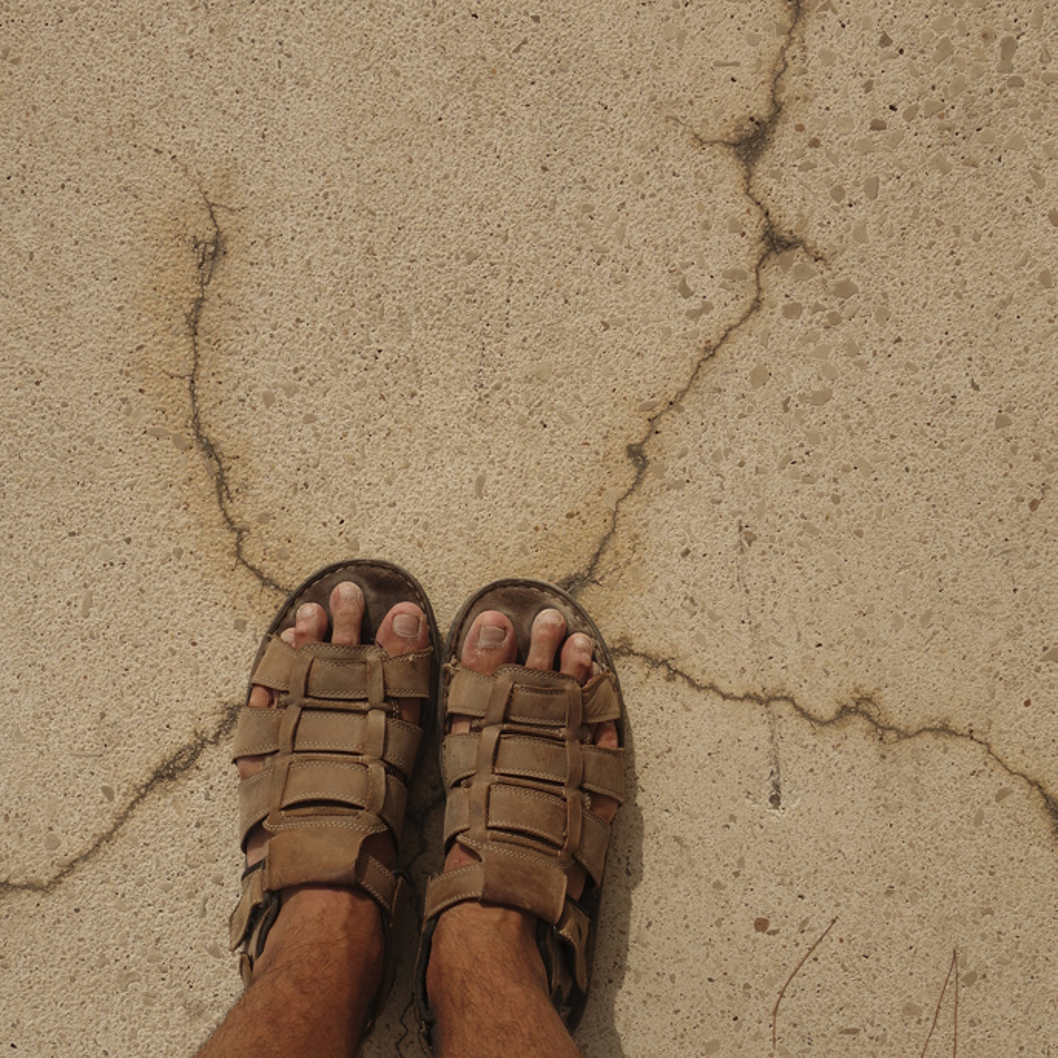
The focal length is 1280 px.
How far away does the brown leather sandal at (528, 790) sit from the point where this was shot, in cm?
Around 74.4 cm
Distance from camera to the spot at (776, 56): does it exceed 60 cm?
Yes
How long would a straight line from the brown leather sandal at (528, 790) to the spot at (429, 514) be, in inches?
Around 6.9 in
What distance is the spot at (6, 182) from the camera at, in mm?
Around 782 mm
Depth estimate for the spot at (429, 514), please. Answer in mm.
Around 771 mm
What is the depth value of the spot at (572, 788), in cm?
Around 74.0 cm
